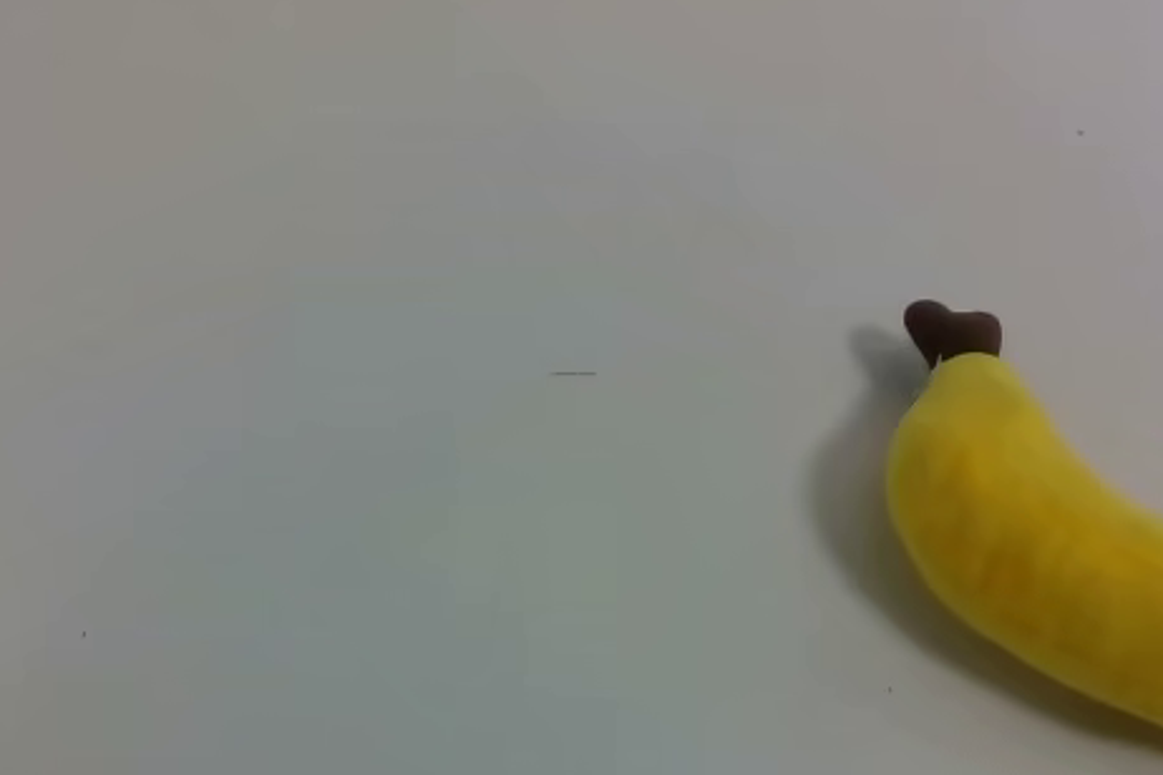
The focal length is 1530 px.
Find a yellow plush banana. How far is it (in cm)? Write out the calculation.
Location: (1063, 549)
Edge pixels: (988, 640), (1119, 493)
Size in the image = √((1119 − 988)² + (640 − 493)²) = 197 px
Real size ≈ 4.8 cm
Depth = focal length × real size ÷ size in the image = 1530 × 4.8 ÷ 197 = 37.3 cm
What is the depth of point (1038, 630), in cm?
38.1
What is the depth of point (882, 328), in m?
0.467
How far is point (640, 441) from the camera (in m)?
0.442
